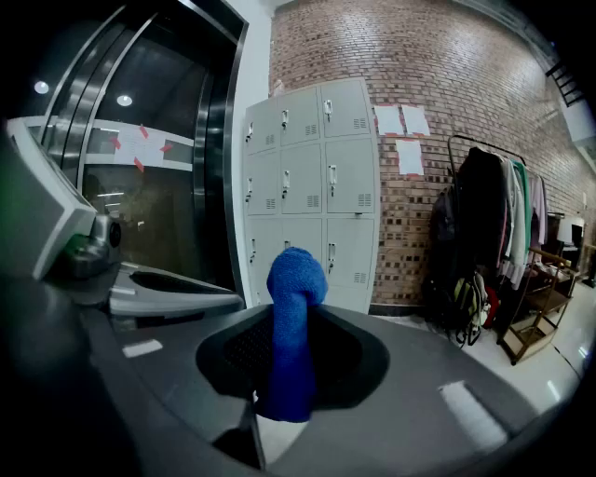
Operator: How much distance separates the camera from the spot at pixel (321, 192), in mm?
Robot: Roughly 789 millimetres.
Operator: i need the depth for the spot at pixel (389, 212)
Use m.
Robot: 1.02 metres, roughly.
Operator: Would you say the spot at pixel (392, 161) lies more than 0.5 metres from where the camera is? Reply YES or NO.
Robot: YES
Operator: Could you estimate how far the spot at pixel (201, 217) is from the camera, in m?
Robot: Looks like 0.92 metres.
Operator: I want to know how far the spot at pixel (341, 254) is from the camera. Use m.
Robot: Roughly 0.80 metres from the viewpoint.
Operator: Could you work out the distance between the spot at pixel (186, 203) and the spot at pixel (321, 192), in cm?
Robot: Roughly 90 centimetres in a straight line.
